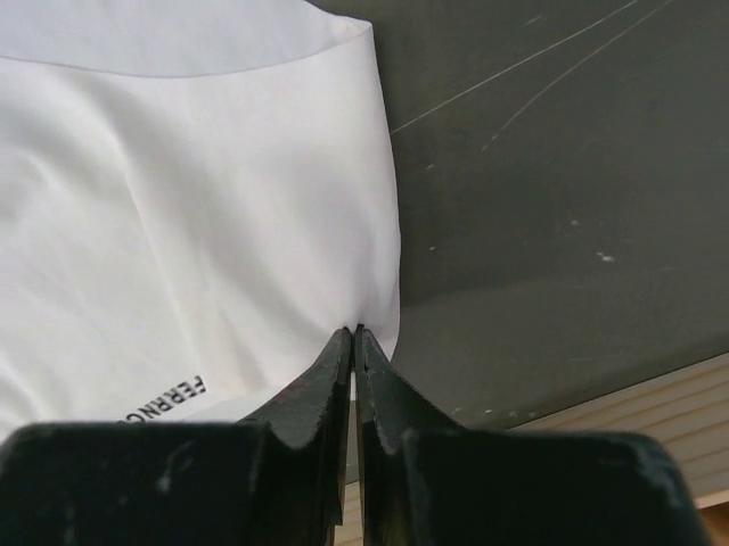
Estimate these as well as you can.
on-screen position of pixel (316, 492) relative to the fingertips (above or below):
below
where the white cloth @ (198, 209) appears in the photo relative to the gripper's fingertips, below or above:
above
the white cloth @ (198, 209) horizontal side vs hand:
left
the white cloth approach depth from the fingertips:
0.028 m
